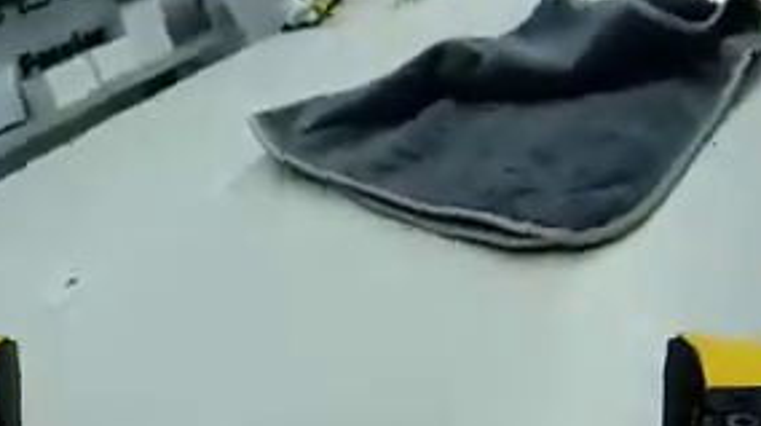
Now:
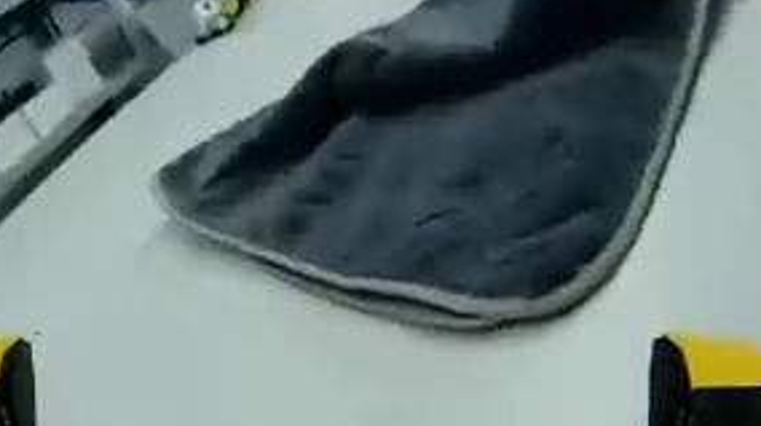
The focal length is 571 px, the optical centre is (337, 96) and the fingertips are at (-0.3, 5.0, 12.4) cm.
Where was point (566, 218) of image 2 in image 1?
[609, 186]
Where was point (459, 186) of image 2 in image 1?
[531, 156]
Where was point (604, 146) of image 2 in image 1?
[645, 147]
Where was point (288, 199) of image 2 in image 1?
[382, 151]
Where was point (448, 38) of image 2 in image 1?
[536, 55]
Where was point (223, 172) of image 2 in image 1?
[323, 123]
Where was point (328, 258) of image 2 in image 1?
[413, 192]
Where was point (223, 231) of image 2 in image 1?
[319, 166]
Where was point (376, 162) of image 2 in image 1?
[462, 135]
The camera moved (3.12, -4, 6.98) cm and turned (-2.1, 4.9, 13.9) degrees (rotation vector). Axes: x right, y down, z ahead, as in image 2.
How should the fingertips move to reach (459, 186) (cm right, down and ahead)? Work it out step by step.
Same point in image 1: (531, 156)
Lens distortion: small
Without the rotation = (531, 156) rotated by (2.1, -4.9, -13.9) degrees = (484, 93)
Parallax in y = 93 - 186 = -93 px
Pixels from centre = 93 - 96 = -3 px
Depth = (focal length * move down - pixels from centre * move ahead) / parallax = (571 * (-4) - (-3) * 6.98) / (-93) = (-2284 - (-20.94)) / (-93) = -2263.06 / (-93) = 24.3 cm
Right of the camera = (x - centre x) * depth / focal length = (459 - 337) * 24.3 / 571 = 5.2 cm
Down from the camera = (y - centre y) * depth / focal length = (186 - 96) * 24.3 / 571 = 3.8 cm
Offset = (right, down, depth) - fingertips = (5.2, 3.8, 24.3) - (-0.3, 5.0, 12.4) = (5.5, -1.2, 11.9) cm
Between the fingers? no
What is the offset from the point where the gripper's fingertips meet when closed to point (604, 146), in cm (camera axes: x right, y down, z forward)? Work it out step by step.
Same point in image 1: (645, 147)
Lens distortion: too large to triangulate
Depth: about 21.3 cm
Right of the camera: about 10.8 cm
Down from the camera: about 2.0 cm
Offset = (right, down, depth) - fingertips = (10.8, 2.0, 21.3) - (-0.3, 5.0, 12.4) = (11.1, -3.0, 8.9) cm
Between the fingers? no
